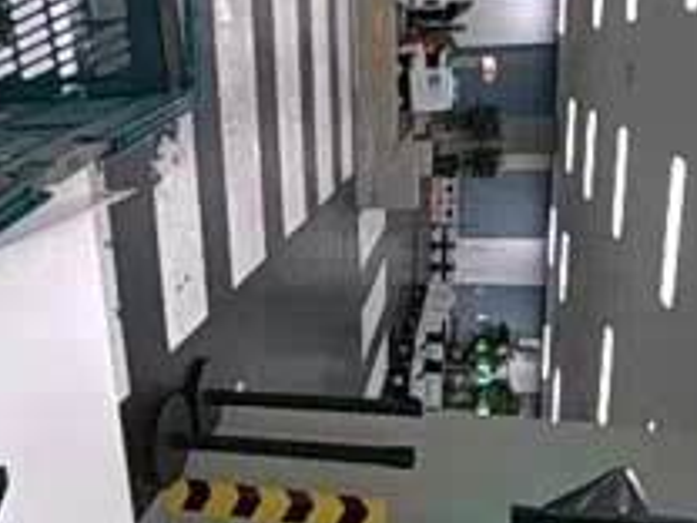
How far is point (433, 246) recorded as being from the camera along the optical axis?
14650 mm

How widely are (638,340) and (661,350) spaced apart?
83.7 cm

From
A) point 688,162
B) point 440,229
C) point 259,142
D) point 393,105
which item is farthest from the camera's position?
point 440,229

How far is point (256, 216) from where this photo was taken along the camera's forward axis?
363.9 cm

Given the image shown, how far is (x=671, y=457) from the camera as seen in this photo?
282.0 cm

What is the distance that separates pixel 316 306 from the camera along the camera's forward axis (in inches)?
200.31

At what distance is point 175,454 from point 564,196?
11.207 metres

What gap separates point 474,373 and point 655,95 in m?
5.159

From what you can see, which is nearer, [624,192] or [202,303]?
[202,303]

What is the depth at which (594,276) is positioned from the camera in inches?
383.98

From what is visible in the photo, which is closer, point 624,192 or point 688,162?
point 688,162

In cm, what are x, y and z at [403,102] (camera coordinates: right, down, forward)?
(67.1, -200.9, 924.9)

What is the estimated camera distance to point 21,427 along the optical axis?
524 mm

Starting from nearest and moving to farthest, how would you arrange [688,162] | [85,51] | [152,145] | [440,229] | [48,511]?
[85,51] < [48,511] < [152,145] < [688,162] < [440,229]

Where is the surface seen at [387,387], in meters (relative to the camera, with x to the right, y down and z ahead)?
(0.461, 1.592, 9.318)

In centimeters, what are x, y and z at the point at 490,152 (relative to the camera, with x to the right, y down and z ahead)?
(266.0, -207.6, 1411.6)

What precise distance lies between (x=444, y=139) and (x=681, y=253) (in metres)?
8.426

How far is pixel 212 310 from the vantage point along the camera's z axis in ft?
10.059

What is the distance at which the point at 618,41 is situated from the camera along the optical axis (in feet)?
28.702

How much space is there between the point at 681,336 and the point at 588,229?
4.608 metres

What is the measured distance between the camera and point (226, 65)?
3.134 metres

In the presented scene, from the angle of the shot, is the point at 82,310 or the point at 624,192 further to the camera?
the point at 624,192

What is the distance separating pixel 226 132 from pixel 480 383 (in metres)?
8.437
